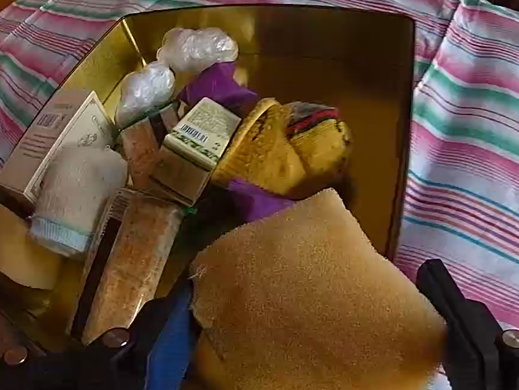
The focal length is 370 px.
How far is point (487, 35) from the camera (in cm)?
31.9
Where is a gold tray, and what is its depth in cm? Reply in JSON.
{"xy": [350, 59], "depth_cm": 29.5}
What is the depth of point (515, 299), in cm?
17.9
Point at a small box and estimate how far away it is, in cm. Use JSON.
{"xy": [203, 136], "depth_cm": 19.5}
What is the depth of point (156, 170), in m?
0.18
